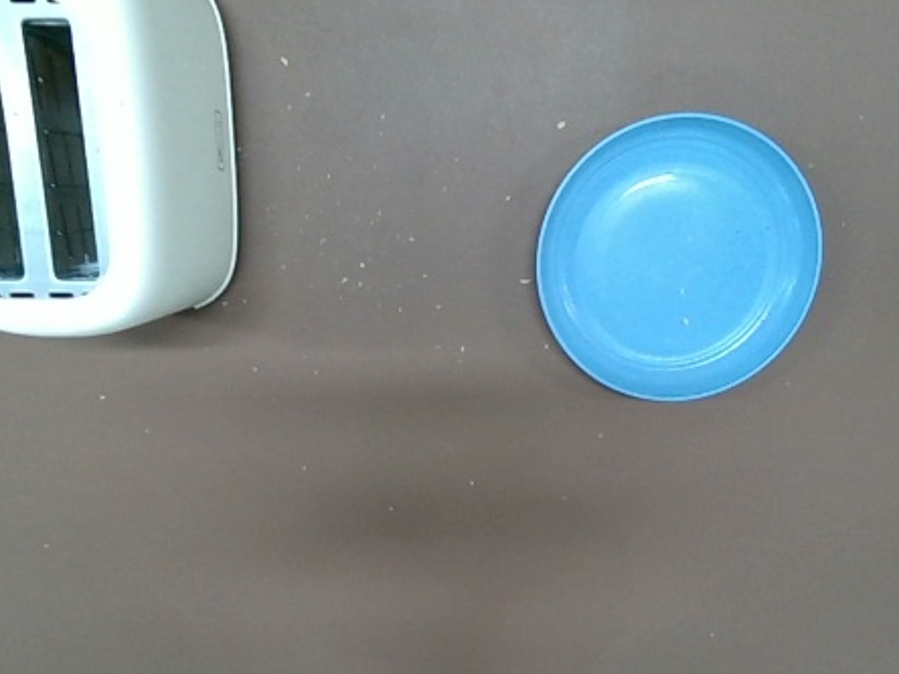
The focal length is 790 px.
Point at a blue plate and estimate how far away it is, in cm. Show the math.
Position in the image: (681, 256)
Opposite edges: (535, 258), (823, 258)
Apparent size = 823 - 535 = 288 px
Actual size ~ 20.0 cm
Depth = focal length * actual size / apparent size = 790 * 20.0 / 288 = 54.9 cm
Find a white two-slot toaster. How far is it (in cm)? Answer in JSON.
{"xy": [57, 120], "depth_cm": 42.2}
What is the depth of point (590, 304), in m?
0.568
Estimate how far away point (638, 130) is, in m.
0.528
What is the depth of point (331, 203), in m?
0.564
